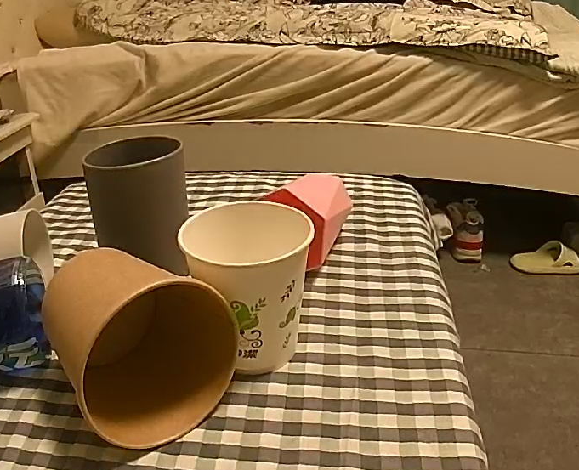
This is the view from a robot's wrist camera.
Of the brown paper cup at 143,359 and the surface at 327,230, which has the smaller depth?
The closer one is the brown paper cup at 143,359.
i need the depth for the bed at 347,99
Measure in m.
Somewhere near 1.271 meters.
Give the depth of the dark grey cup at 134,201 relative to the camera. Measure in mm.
Approximately 336 millimeters.
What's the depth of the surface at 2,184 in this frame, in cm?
128.3 centimeters or so.
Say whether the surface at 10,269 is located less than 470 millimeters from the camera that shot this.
yes
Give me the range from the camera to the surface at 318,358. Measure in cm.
30.4 centimeters from the camera.
